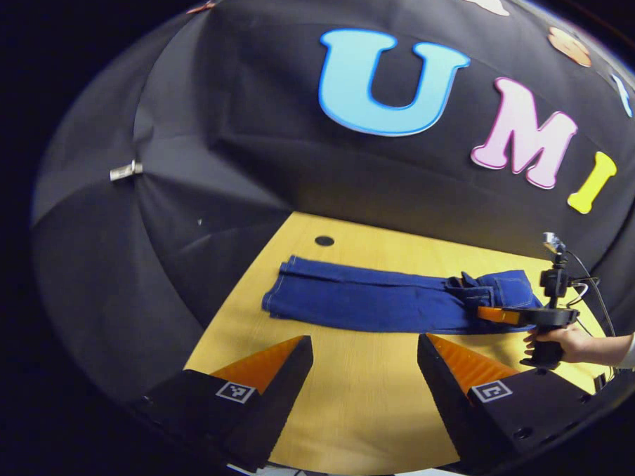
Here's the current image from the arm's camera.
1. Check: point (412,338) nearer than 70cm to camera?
Yes
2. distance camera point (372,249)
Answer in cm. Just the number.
62.5
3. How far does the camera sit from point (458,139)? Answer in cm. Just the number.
42.9
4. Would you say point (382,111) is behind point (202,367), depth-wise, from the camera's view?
Yes
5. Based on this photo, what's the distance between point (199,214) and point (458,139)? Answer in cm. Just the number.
78.8
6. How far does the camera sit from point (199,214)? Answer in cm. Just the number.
65.6
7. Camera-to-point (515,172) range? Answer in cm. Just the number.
42.6
